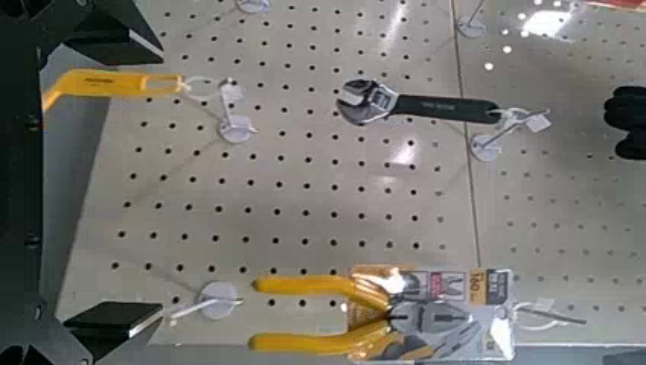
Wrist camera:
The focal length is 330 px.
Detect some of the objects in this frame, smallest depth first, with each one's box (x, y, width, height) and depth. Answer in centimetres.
1. yellow tool: [250, 275, 219, 81]; 23.2 cm
2. yellow tool: [43, 68, 138, 43]; 26.0 cm
3. black tool handle: [390, 94, 110, 31]; 28.8 cm
4. metal pegboard hook: [168, 281, 76, 44]; 29.9 cm
5. metal pegboard hook: [218, 78, 39, 66]; 34.9 cm
6. metal pegboard hook: [471, 108, 81, 55]; 38.1 cm
7. metal pegboard hook: [457, 0, 31, 38]; 43.0 cm

